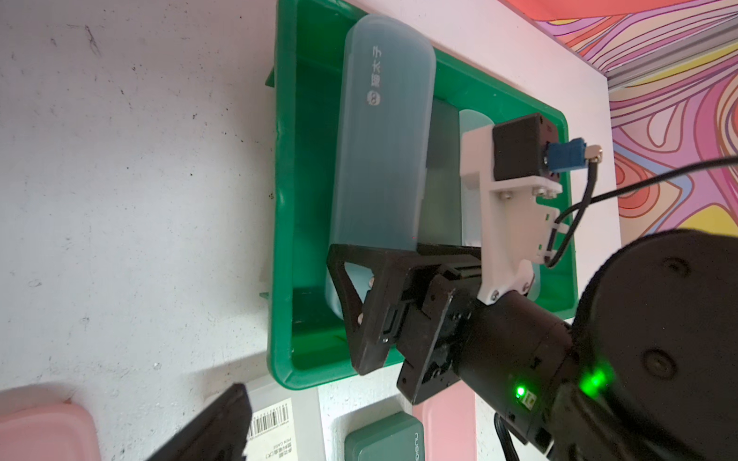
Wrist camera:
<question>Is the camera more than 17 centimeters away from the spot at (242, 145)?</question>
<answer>Yes</answer>
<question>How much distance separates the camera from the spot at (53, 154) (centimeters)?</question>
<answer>19.5 centimeters</answer>
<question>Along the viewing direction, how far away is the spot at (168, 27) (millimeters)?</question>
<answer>227 millimeters</answer>
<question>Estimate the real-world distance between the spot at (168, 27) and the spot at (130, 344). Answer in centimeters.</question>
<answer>19.5 centimeters</answer>
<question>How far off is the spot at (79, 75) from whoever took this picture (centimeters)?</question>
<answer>20.3 centimeters</answer>
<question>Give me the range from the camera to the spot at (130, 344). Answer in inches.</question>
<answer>8.2 inches</answer>
